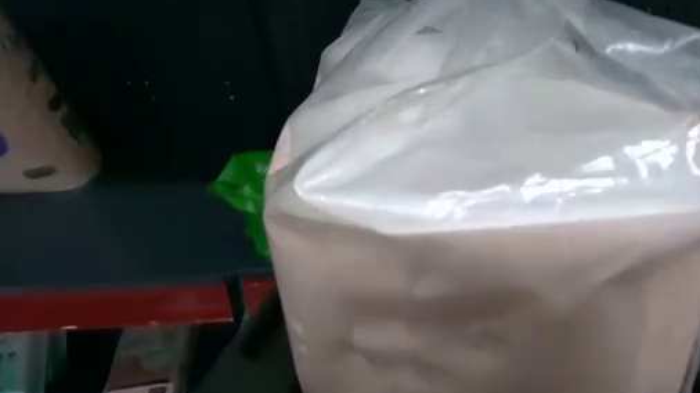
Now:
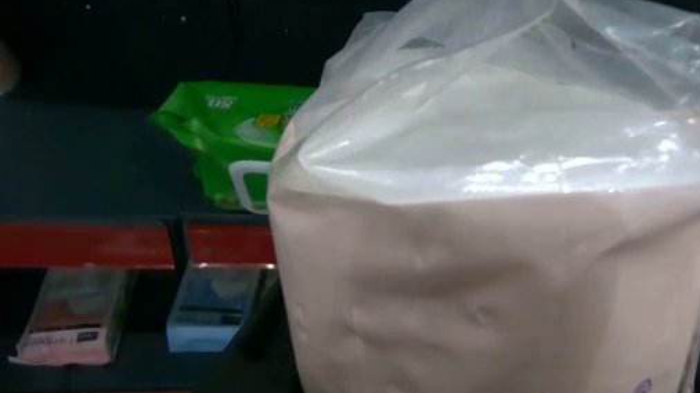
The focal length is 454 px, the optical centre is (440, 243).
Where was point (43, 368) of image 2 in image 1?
out of view
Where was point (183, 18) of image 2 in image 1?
[232, 97]
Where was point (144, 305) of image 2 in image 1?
[206, 359]
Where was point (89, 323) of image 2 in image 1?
[158, 379]
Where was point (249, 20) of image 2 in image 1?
[288, 92]
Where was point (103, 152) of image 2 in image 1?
[169, 222]
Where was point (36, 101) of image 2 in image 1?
[114, 183]
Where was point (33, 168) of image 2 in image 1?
[113, 240]
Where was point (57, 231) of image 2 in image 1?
[133, 294]
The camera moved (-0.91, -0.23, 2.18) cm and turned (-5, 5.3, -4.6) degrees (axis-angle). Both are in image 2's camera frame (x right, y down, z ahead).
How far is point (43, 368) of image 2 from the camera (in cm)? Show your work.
In image 1: out of view, so can't triangulate
Depth by eye ~ 67.0 cm
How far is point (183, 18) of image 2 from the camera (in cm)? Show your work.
In image 1: (232, 97)
Lens distortion: small
With the camera's turn undone = (232, 97) rotated by (5, -5.3, 4.6) degrees = (186, 24)
Parallax in y = 24 - 18 = 6 px, too small to triangulate
Depth by eye ~ 51.4 cm
